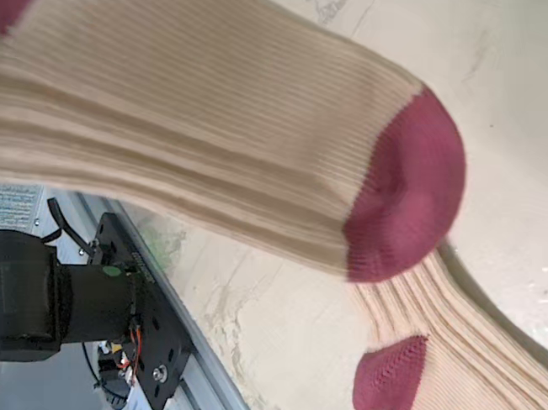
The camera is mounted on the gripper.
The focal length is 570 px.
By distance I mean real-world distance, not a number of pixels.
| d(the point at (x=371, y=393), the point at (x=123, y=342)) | 29.9 cm |
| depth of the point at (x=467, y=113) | 27.5 cm |
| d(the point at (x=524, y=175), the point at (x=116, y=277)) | 37.3 cm |
